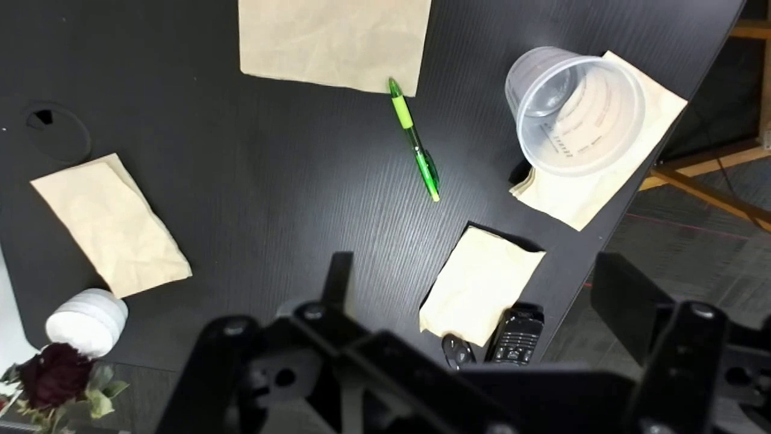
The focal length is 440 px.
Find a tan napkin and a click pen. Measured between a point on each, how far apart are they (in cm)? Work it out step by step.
Tan napkin: pixel (330, 41), depth ≈ 40.7 cm
Click pen: pixel (412, 138), depth ≈ 44.8 cm
Difference across the image ≈ 11.3 cm
Depth difference = 44.8 - 40.7 = 4.1 cm
Straight-line distance = √(difference across the image² + depth difference²) = √(11.3² + 4.1²) = 12.0 cm
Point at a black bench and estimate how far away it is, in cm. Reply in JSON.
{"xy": [290, 150], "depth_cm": 46.2}
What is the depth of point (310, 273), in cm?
54.7
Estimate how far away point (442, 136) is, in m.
0.453
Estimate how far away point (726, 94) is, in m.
1.419
